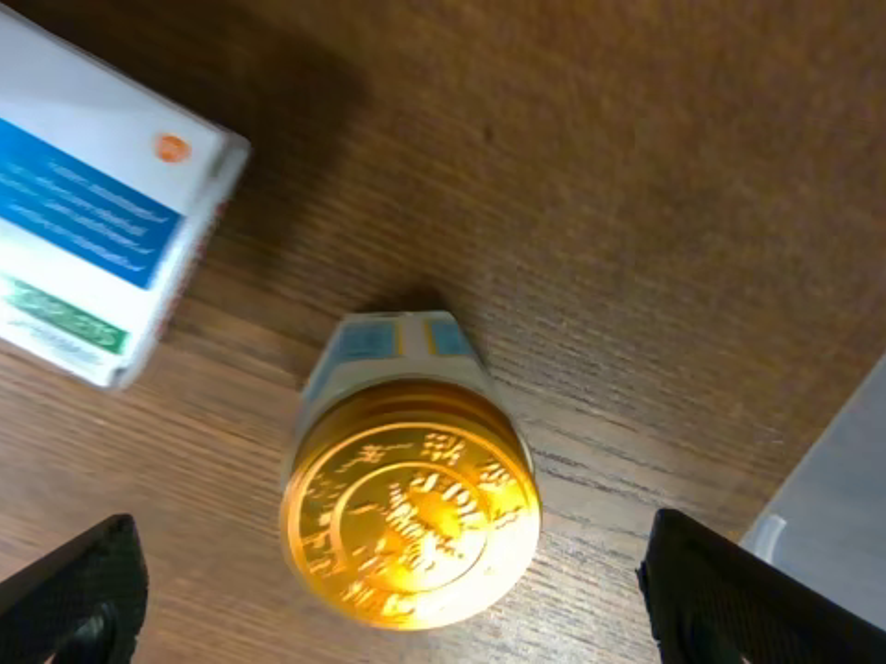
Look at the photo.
What is the fingertip distance to the white Panadol box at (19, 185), in inches? Format: JSON

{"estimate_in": 3.2}

How far from the tips of my gripper is the gold-lidded jar, in inches? Format: JSON

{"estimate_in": 0.5}

